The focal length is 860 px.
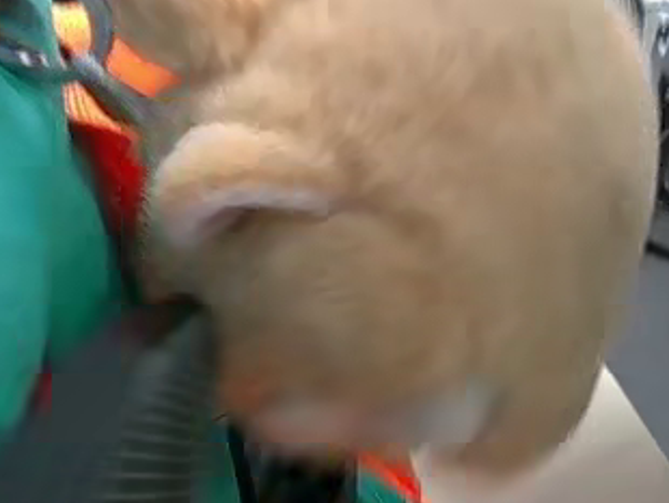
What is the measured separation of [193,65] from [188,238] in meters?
0.03

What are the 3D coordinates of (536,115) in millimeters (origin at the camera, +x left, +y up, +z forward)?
(-25, 17, 104)

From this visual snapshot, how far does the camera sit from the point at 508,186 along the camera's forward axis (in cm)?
10.2

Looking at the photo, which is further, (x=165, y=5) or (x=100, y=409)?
(x=165, y=5)

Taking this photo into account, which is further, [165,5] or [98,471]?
[165,5]

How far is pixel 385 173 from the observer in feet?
0.33

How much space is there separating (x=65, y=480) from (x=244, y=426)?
0.149 feet

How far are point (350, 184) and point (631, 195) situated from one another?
3.7cm

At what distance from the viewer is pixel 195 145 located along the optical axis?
102 mm

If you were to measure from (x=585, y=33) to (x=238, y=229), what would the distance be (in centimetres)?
5.1

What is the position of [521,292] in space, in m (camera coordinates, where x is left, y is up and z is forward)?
(-0.023, -0.005, 0.104)

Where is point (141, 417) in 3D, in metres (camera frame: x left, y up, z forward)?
(0.017, -0.015, 0.075)

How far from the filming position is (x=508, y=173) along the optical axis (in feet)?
0.34

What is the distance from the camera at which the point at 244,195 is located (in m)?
0.10

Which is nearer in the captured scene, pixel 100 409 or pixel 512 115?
pixel 100 409

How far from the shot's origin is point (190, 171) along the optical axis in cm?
10.0

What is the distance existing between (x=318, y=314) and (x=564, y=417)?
0.04 m

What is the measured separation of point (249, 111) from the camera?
0.10 metres

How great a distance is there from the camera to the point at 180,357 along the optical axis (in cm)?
8.7

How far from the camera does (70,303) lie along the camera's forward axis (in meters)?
0.10

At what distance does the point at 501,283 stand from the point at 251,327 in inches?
1.20
